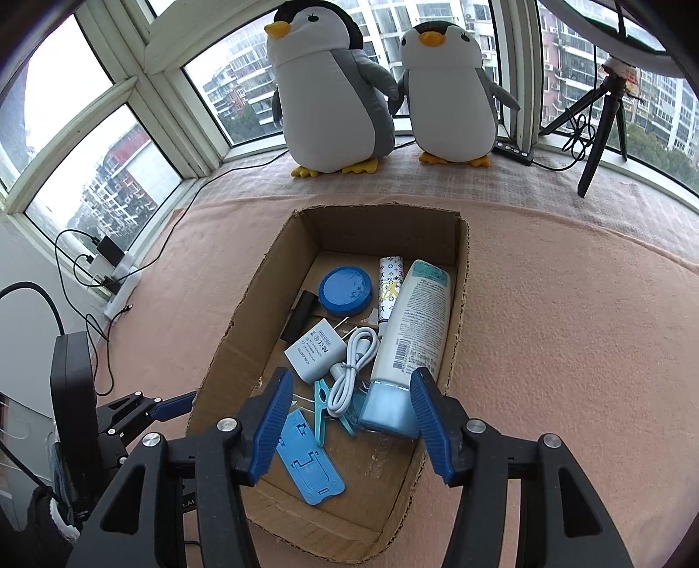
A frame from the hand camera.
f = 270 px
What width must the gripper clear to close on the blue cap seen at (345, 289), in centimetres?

Roughly 4.8 cm

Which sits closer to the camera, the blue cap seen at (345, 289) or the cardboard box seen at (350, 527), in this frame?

The cardboard box

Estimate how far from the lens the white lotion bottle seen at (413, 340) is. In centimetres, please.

Roughly 17.8 cm

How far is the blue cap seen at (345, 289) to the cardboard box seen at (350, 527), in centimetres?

Roughly 20.0 cm

